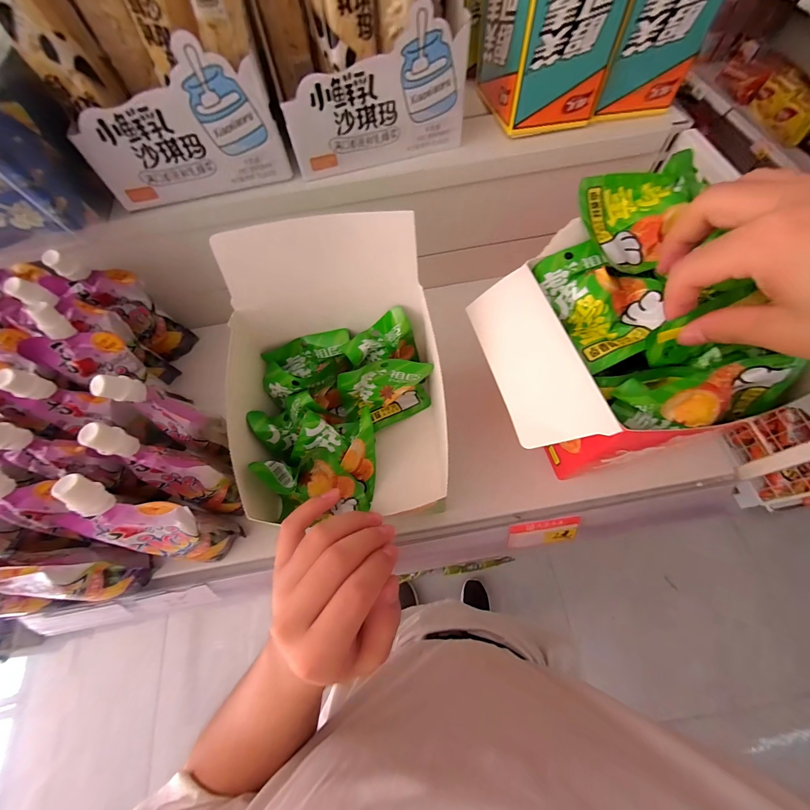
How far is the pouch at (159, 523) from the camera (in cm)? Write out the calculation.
Endpoints: (51, 495), (232, 546)
Real size ≈ 14.2 cm
Size in the image = √((232 - 51)² + (546 - 495)²) = 188 px
Focal length ≈ 340 px
Distance = focal length · real size / size in the image = 340 · 14.2 / 188 = 25.7 cm
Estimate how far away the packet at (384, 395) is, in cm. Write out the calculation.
Endpoints: (339, 395), (429, 395)
Real size ≈ 9.0 cm
Size in the image = 429 - 339 = 90 px
Distance = focal length · real size / size in the image = 340 · 9.0 / 90 = 34.0 cm
